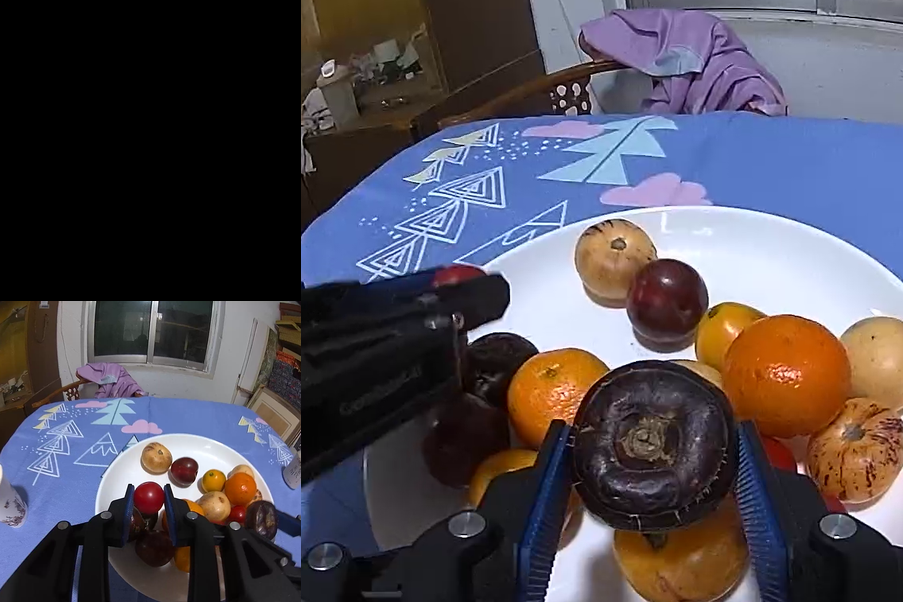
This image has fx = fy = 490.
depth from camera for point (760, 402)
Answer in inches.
about 6.2 in
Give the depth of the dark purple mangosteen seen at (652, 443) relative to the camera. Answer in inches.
about 4.2 in
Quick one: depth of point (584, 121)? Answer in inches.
about 20.0 in
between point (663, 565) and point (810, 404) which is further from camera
point (810, 404)
